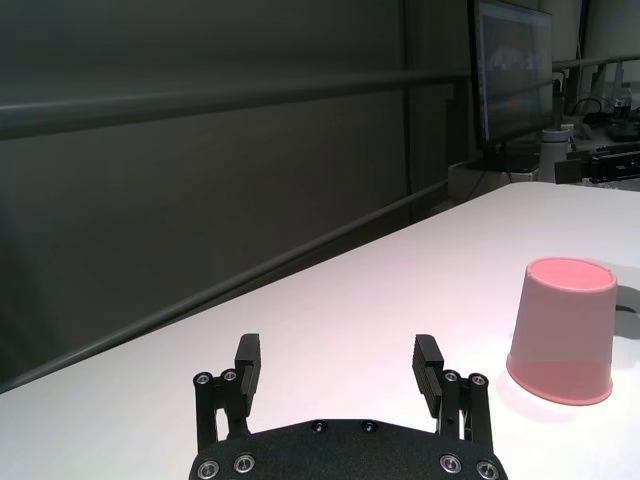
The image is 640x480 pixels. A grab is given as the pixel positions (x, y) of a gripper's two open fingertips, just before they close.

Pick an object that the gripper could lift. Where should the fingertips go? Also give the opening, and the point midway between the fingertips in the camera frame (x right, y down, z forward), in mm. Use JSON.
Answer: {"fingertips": [[504, 303], [634, 326]], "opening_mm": 76, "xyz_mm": [171, 52, 268]}

